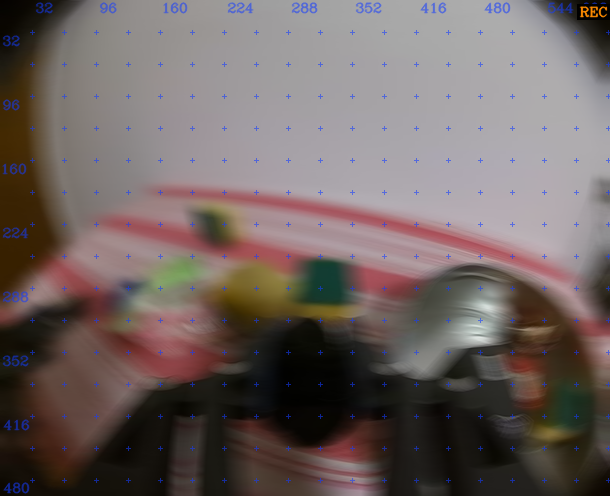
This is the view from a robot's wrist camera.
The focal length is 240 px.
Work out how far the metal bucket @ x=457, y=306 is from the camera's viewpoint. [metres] That's 0.209 m.
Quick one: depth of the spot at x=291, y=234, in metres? It's about 0.355 m away.
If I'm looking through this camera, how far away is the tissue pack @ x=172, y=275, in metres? Around 0.221 m.
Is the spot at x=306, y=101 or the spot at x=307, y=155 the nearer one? The nearer one is the spot at x=306, y=101.
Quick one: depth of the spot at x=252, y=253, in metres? The depth is 0.309 m.
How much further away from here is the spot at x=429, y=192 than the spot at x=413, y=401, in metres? That's about 0.344 m.
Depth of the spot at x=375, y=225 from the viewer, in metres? It's 0.401 m away.
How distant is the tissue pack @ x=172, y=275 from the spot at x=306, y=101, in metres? It's about 0.363 m.
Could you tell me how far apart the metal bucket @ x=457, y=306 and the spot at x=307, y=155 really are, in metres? Looks like 0.365 m.
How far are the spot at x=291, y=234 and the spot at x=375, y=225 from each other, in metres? Roughly 0.151 m.
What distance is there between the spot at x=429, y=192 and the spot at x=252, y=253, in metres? Roughly 0.345 m.
